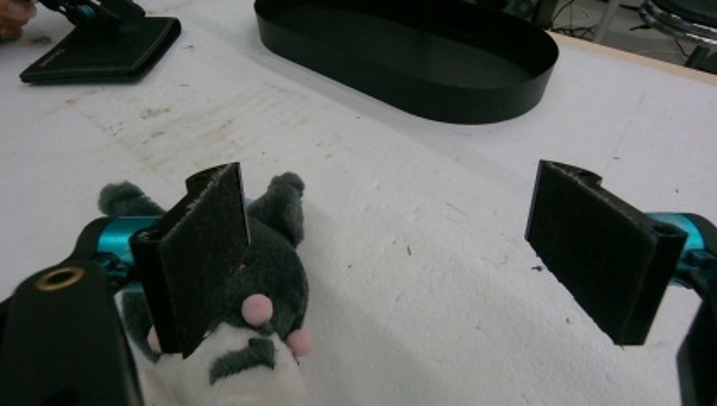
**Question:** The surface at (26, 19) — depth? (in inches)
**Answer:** 13.8 inches

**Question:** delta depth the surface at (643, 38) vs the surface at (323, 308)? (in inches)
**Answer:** 65.0 inches

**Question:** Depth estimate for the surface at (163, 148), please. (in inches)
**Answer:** 9.9 inches

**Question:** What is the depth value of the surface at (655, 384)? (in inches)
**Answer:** 5.8 inches

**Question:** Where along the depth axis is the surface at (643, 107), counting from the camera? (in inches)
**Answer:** 11.3 inches

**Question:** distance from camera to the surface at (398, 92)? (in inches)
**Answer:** 10.9 inches

